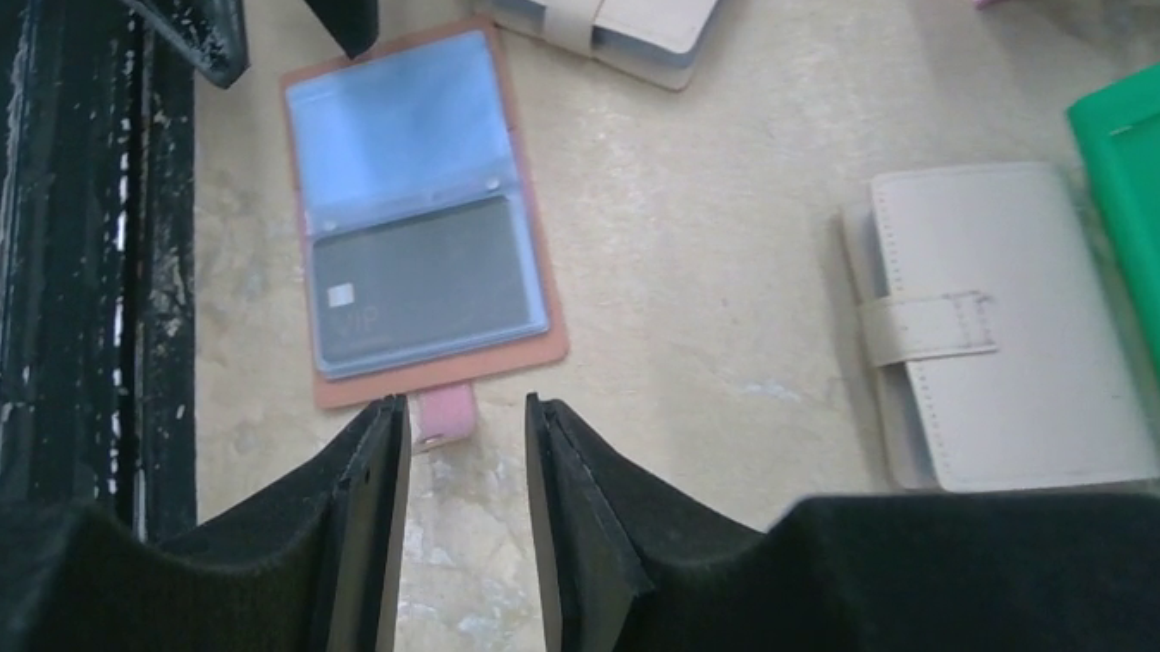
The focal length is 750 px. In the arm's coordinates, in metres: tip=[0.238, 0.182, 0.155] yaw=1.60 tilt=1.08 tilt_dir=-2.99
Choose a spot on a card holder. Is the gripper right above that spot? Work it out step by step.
Card holder: at (993, 351)
Spot straight below the gripper: (549, 471)
Offset right in the picture ~ 0.145 m
Offset up in the picture ~ 0.032 m
Picture right, in the arm's axes = (cos(yaw), sin(yaw)) = (cos(1.60), sin(1.60)) = (-0.029, 1.000)
Picture up, in the arm's axes = (-sin(yaw), cos(yaw)) = (-1.000, -0.029)
Move = offset right * picture right + offset up * picture up = 0.145 * (-0.029, 1.000) + 0.032 * (-1.000, -0.029) = (-0.036, 0.144) m
New position = tip + move = (0.238, 0.182) + (-0.036, 0.144) = (0.202, 0.326) m
Distance to move = sqrt((-0.036)**2 + 0.144**2) = 0.148 m
Lined up (within 0.02 m)? 0.148 >= 0.02, so no
